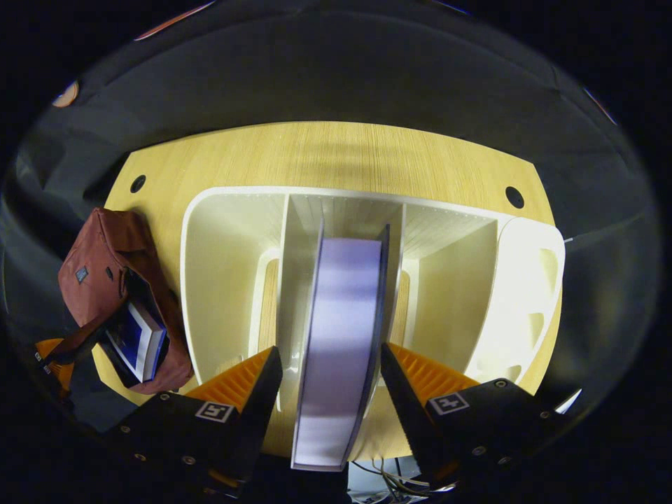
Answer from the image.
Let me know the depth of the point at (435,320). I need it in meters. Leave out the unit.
0.226
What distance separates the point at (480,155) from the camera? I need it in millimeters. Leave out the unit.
352
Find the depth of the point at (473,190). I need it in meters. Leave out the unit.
0.336
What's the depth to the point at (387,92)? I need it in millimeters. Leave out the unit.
240
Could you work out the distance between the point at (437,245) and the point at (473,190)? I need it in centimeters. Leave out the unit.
21.7
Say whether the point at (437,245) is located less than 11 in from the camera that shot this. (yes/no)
yes
